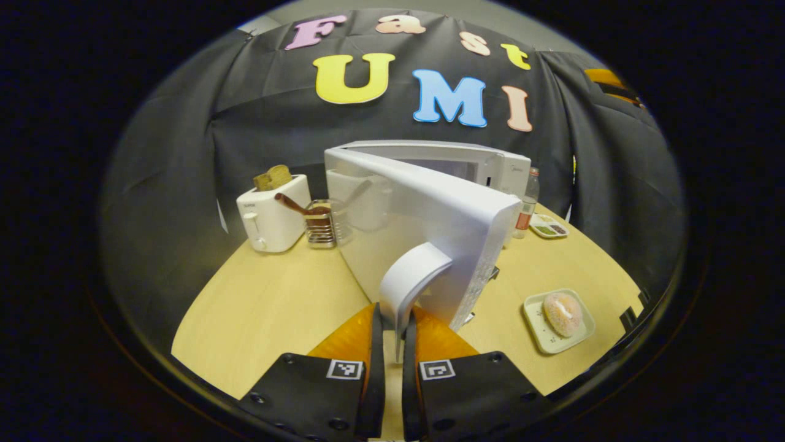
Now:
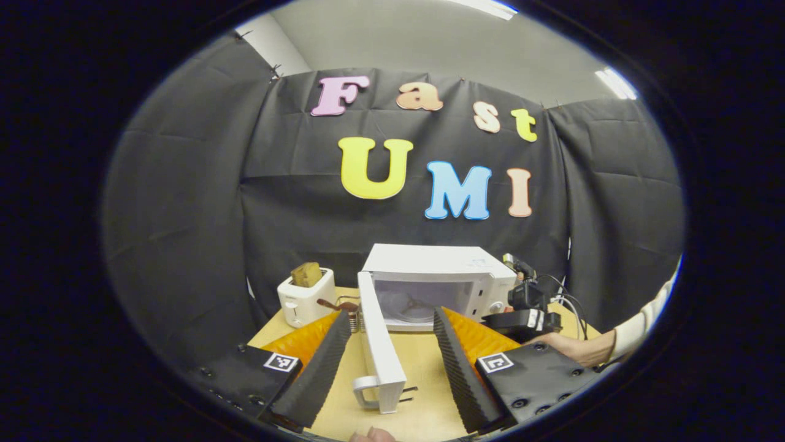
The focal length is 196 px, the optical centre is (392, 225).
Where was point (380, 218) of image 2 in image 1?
[362, 123]
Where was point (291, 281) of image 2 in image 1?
[254, 190]
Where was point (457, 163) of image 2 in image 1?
[446, 73]
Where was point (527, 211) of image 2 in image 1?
[528, 127]
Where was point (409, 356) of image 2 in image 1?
hidden
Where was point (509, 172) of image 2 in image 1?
[504, 88]
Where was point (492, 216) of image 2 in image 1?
[489, 125]
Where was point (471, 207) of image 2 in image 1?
[466, 113]
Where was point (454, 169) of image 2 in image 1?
[443, 77]
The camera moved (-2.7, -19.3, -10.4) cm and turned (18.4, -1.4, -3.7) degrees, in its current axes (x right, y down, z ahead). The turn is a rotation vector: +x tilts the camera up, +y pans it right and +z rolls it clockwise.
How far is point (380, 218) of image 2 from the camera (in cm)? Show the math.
Match in image 1: (362, 123)
Lens distortion: too large to triangulate
Estimated depth ≈ 93.1 cm
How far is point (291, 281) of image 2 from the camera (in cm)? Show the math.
Match in image 1: (254, 190)
Lens distortion: too large to triangulate
Estimated depth ≈ 56.1 cm
